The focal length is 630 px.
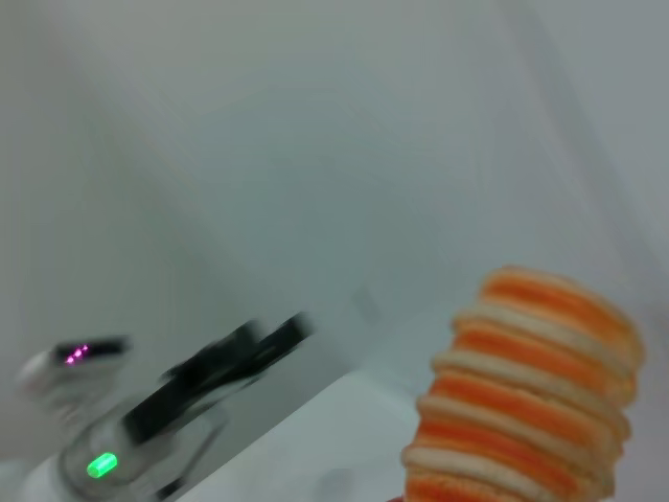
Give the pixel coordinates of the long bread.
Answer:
(527,403)

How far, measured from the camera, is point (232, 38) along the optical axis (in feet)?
1.996

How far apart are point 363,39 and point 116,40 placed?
47.1cm

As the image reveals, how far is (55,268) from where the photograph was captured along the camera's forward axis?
0.937 meters

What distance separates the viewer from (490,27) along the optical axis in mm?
377

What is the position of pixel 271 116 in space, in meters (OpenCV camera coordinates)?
(-0.070, -0.136, 0.634)

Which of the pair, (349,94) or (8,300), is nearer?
(349,94)

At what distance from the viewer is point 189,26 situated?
0.660 metres

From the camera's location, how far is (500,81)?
1.288 feet

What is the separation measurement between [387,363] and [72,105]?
580 mm

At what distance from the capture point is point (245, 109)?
66.4cm

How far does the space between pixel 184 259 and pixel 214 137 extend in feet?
1.120

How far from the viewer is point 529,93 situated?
0.381 m

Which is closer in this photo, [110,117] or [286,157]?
[286,157]

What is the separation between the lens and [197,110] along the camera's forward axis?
753 mm

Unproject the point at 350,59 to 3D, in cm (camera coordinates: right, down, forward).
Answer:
(0.7, -15.1, 49.5)

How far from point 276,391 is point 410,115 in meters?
0.634

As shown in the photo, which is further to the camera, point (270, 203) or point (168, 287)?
point (168, 287)
